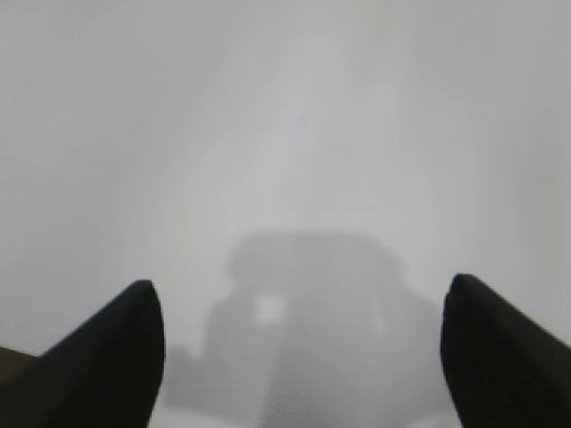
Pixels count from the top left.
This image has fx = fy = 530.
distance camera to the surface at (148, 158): 29.7 centimeters
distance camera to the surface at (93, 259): 27.5 centimeters
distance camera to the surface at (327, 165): 29.1 centimeters
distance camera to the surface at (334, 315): 25.8 centimeters
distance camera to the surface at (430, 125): 29.8 centimeters
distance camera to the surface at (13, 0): 34.7 centimeters
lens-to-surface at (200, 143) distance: 30.0 centimeters
